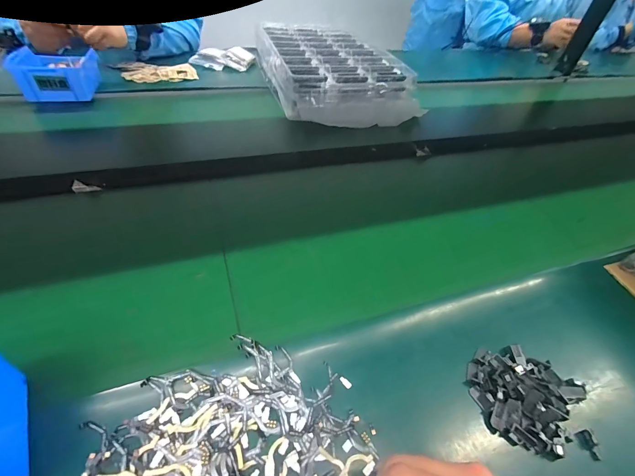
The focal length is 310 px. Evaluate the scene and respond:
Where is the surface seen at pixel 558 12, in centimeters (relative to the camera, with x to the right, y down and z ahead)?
(94.7, -88.7, 121.3)

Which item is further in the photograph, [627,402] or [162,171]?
[162,171]

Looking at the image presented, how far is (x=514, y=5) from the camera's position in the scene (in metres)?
1.158

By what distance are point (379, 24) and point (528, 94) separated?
1112 mm

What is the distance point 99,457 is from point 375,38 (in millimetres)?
2198

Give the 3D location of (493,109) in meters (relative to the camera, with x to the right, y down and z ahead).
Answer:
(0.680, -0.497, 1.194)

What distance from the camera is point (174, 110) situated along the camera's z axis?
29.21 inches

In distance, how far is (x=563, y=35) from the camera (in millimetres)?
1042

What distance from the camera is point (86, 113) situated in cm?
64.9

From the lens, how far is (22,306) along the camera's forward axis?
327 millimetres

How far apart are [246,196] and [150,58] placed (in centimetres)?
57.8

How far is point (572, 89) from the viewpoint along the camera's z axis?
3.369ft

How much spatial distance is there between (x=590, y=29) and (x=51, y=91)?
139.2cm

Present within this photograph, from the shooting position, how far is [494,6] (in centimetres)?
113.2

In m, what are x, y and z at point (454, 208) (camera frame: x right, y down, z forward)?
(0.283, -0.061, 0.638)

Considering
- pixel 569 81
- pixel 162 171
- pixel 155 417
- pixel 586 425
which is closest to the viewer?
pixel 155 417

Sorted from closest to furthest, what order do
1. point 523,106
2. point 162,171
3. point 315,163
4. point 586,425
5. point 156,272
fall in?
1. point 586,425
2. point 156,272
3. point 162,171
4. point 315,163
5. point 523,106

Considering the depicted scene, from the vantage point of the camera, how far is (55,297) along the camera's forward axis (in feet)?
1.154

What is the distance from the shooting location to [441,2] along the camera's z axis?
1.511m

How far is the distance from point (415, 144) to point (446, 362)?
41.7cm

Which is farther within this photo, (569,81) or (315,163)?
(569,81)

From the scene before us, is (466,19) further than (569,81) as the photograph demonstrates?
Yes

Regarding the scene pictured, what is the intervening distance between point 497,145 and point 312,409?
645 millimetres
